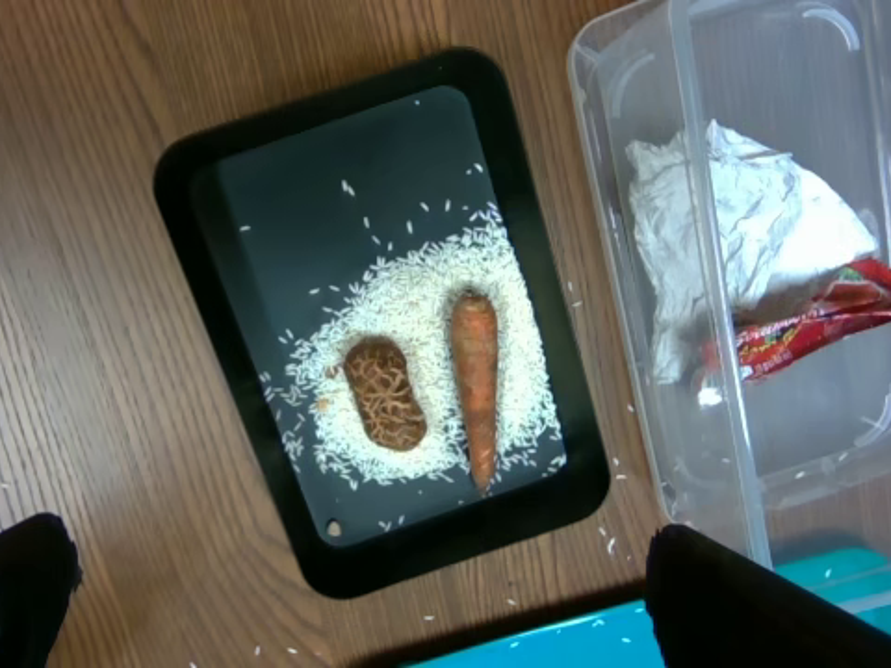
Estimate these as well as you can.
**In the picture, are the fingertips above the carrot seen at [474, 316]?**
No.

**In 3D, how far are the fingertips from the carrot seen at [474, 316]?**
It's 251 mm.

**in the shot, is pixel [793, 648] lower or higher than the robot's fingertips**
Pixel [793, 648] is lower in the shot.

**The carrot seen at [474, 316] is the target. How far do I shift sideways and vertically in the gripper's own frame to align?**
Move 62 mm right and 65 mm down.

